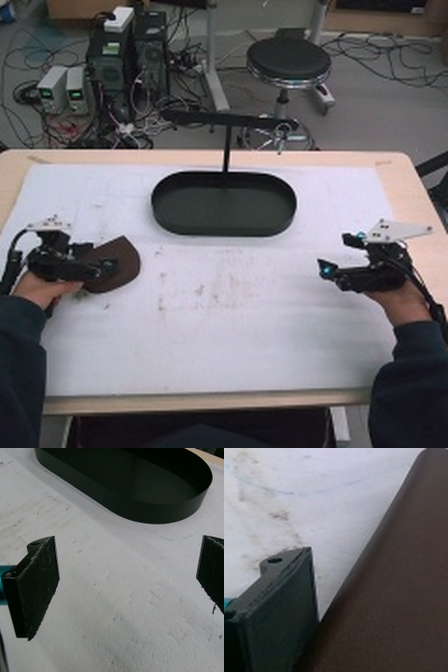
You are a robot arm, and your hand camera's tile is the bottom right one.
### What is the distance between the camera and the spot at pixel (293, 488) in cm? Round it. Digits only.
14

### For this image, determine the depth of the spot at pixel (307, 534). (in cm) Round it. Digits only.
13

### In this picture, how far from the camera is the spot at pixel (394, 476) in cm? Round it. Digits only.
15

